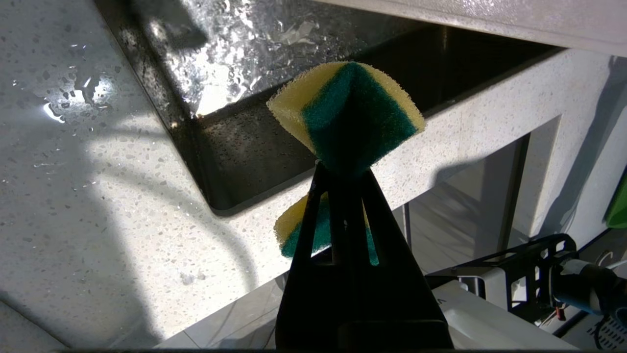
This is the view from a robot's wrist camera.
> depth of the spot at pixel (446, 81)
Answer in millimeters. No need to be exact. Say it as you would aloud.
three hundred ninety-nine millimetres
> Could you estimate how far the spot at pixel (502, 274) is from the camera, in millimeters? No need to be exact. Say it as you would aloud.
five hundred thirty-eight millimetres
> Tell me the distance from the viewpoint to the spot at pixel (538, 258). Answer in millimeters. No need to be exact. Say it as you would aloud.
five hundred eighty-nine millimetres
